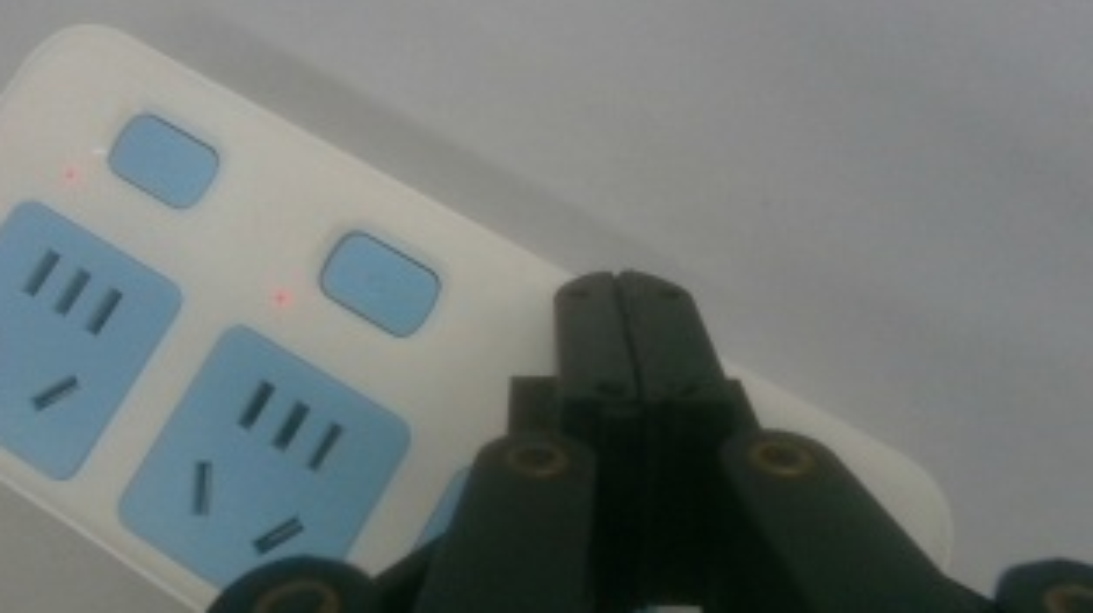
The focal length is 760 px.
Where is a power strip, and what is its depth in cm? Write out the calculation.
Location: (130, 339)
Edge pixels: (77, 527), (330, 147)
Size in pixels = sqrt((330 - 77)^2 + (527 - 147)^2) = 457 px
Actual size: about 6.9 cm
Distance from the camera = focal length * actual size / size in pixels = 760 * 6.9 / 457 = 11.5 cm
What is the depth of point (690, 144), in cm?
14.7
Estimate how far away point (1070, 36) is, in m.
0.147
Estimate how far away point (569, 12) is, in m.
0.153
